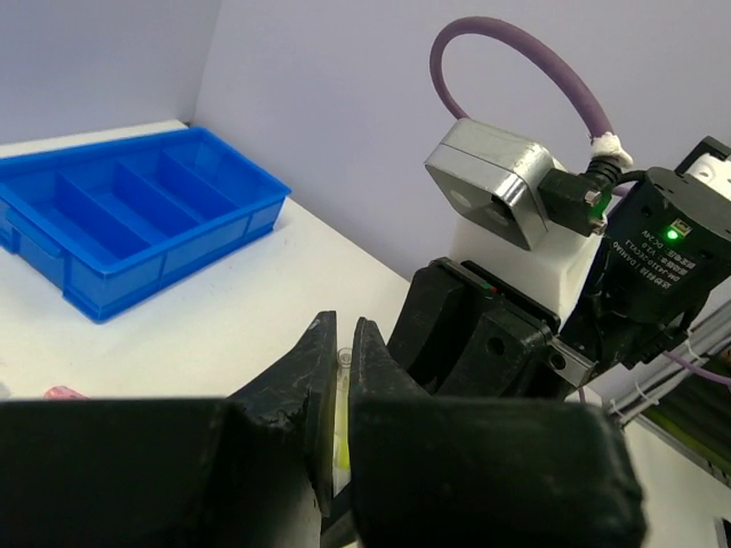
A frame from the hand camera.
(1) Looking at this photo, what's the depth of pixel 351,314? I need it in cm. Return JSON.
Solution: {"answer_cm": 68.9}
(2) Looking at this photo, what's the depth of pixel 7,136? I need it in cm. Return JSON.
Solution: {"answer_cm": 63.0}
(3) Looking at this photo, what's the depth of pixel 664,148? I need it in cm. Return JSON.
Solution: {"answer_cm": 62.3}
